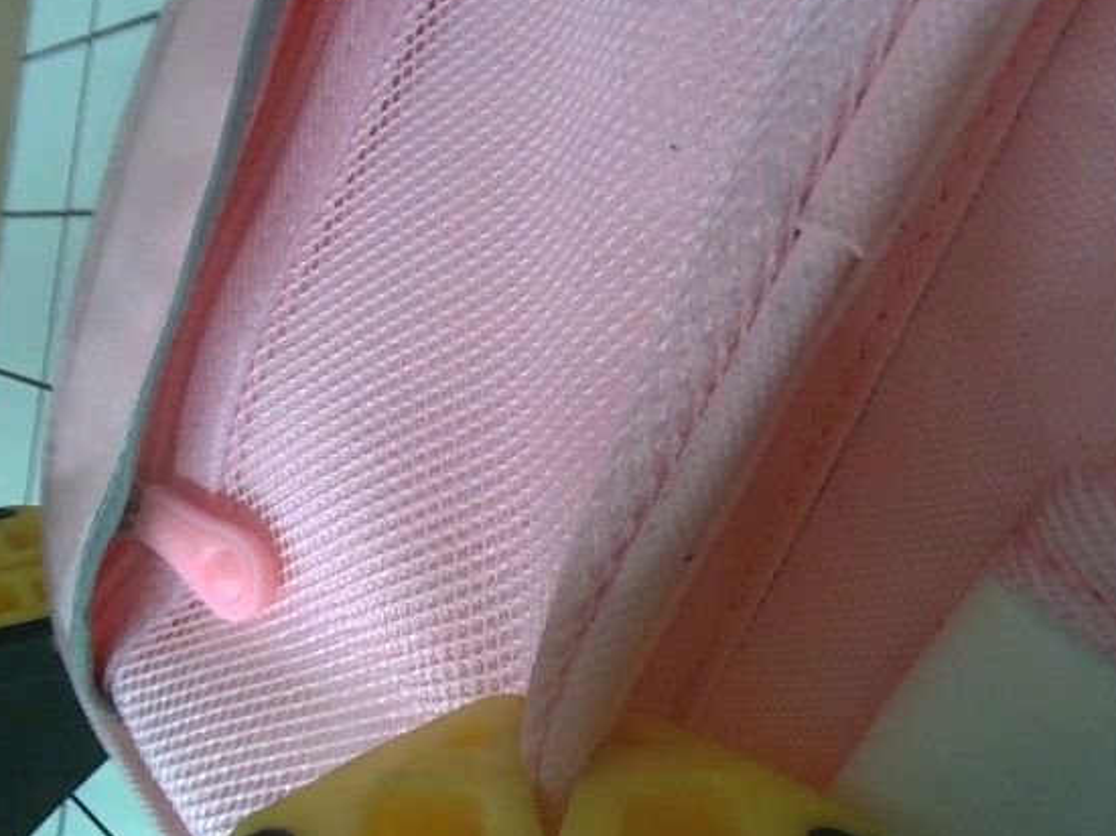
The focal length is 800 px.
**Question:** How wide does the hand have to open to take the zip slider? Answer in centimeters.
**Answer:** 1.2 cm.

